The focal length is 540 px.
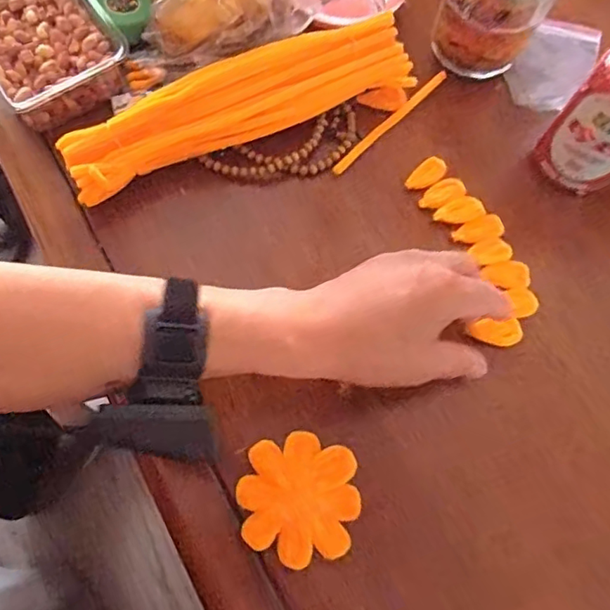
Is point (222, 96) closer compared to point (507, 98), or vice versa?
point (222, 96)

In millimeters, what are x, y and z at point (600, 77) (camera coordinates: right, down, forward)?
(199, -158, 411)

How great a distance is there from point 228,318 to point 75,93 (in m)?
0.272

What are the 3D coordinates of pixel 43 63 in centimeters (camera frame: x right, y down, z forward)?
(-22.6, -20.9, 43.5)

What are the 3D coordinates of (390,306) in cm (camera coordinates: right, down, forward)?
(4.7, 0.0, 33.1)

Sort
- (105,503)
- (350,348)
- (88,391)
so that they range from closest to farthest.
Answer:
(88,391) < (350,348) < (105,503)

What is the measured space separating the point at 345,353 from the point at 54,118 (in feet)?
1.080

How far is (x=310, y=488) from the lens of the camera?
35.4 cm

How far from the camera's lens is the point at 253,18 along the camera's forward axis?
1.510 ft

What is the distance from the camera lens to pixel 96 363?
11.21 inches

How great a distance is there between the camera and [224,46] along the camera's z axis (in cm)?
46.7

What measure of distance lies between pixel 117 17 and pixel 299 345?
374 millimetres

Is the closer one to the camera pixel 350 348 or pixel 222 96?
pixel 350 348

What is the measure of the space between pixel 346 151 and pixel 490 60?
15.4cm

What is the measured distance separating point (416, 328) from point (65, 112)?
348 millimetres

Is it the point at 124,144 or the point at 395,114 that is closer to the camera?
the point at 124,144

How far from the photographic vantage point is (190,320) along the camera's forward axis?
0.295 meters

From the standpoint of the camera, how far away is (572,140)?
44.1 cm

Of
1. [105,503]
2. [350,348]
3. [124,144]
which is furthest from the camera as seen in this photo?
[105,503]

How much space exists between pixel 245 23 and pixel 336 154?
13.8 cm

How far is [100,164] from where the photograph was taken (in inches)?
15.85

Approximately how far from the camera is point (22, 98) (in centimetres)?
41.5

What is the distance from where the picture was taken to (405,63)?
0.476m
